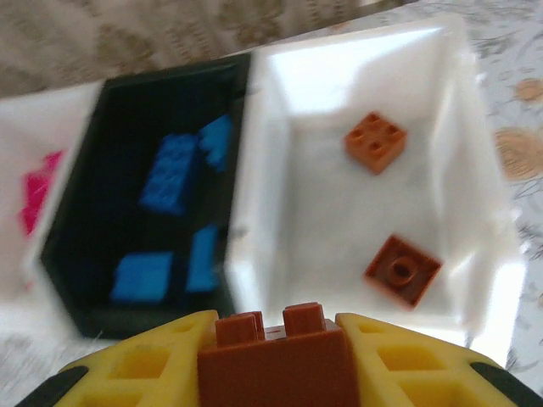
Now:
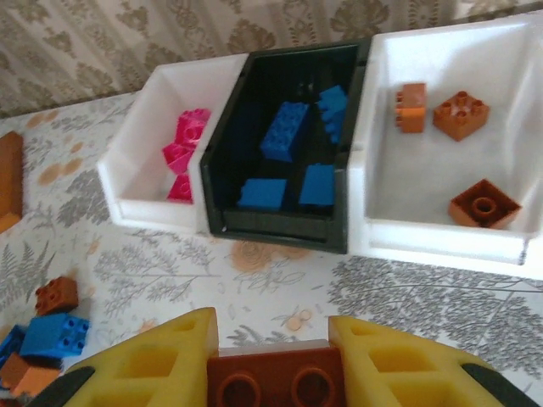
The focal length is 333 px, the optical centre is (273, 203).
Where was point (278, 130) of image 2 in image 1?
[162, 175]
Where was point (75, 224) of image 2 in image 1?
out of view
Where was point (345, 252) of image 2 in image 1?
hidden
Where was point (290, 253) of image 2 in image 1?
hidden
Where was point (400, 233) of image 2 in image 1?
hidden
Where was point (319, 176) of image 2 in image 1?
[210, 247]
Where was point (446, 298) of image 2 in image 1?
hidden
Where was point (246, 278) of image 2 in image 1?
hidden
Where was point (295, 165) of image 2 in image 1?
[190, 219]
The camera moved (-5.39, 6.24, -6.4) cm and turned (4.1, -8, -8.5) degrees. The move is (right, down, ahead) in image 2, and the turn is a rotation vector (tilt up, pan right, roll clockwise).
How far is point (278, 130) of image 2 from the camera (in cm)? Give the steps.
Match in image 1: (162, 175)
Lens distortion: small
Corrected for the turn = (162, 175) rotated by (-4.1, 8, 8.5) degrees = (215, 187)
Shift in x = 215 − 278 = -63 px
Pixels from centre = 215 − 273 = -58 px
Depth = (focal length × move right − pixels from centre × move ahead) / shift = (333 × (-5.39) − (-58) × (-6.4)) / (-63) = (-1794.87 − 371.2) / (-63) = -2166.07 / (-63) = 34.4 cm
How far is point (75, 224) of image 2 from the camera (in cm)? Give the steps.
Match in image 1: out of view, so can't triangulate
Depth ≈ 40.5 cm
